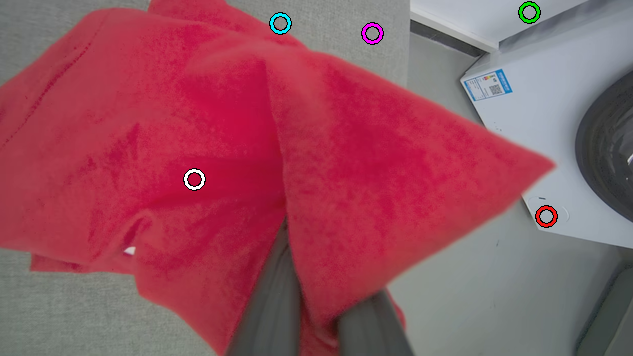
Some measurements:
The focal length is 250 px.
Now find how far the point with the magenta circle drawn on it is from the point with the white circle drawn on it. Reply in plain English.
Between the point with the white circle drawn on it and the point with the magenta circle drawn on it, the distance is 0.199 meters.

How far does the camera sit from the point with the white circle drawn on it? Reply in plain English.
The point with the white circle drawn on it appears at a camera distance of 0.123 meters.

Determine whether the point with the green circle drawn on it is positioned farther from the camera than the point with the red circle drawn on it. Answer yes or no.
No

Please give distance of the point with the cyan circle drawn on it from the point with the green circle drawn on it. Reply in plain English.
A string stretched from the point with the cyan circle drawn on it to the point with the green circle drawn on it would measure 0.722 meters.

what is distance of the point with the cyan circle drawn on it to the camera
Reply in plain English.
From the lens, the point with the cyan circle drawn on it is about 0.185 meters away.

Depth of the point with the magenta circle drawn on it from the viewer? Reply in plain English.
Measured from the camera, the point with the magenta circle drawn on it is 0.222 meters away.

